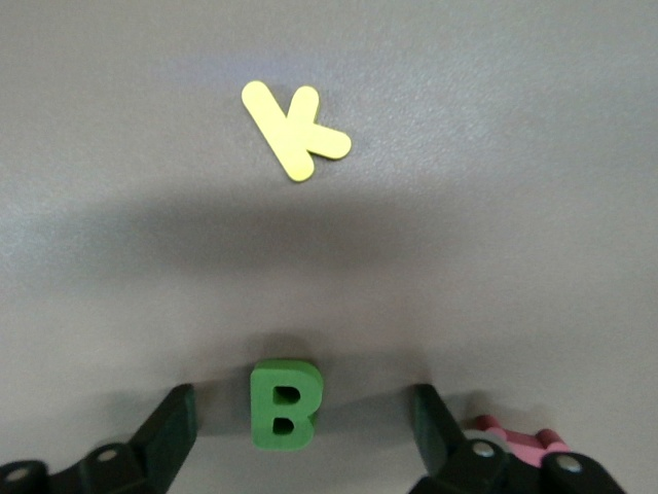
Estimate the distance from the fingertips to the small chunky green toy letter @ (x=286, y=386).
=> approximately 0.027m
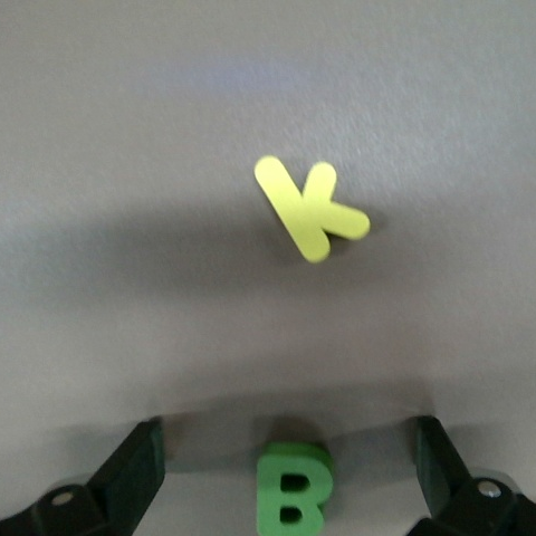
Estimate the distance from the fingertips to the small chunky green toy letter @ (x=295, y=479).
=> approximately 0.023m
